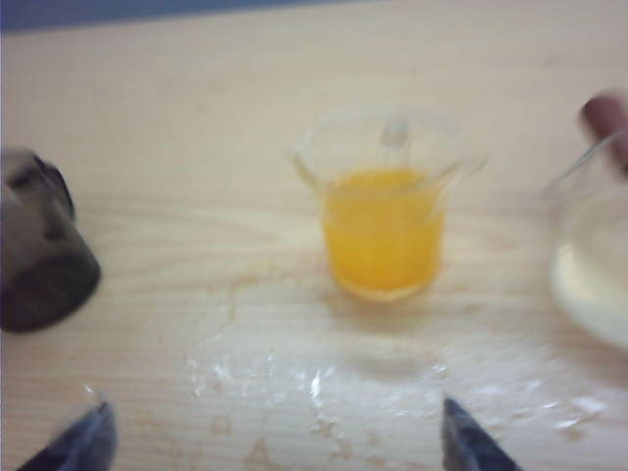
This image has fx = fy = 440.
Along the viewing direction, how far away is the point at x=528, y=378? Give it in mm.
The z-distance from the camera to the point at x=528, y=378 is 154 millimetres.
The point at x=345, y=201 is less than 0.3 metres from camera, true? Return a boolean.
True
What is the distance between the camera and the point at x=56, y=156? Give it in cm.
The distance between the lens and the point at x=56, y=156 is 31.7 centimetres.
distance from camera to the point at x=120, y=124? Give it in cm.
The distance between the lens and the point at x=120, y=124 is 34.3 centimetres.
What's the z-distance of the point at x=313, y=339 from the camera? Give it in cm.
The point at x=313, y=339 is at a depth of 17.7 centimetres.
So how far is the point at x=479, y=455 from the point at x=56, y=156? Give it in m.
The point at x=56, y=156 lies at a distance from the point at x=479, y=455 of about 0.334 metres.
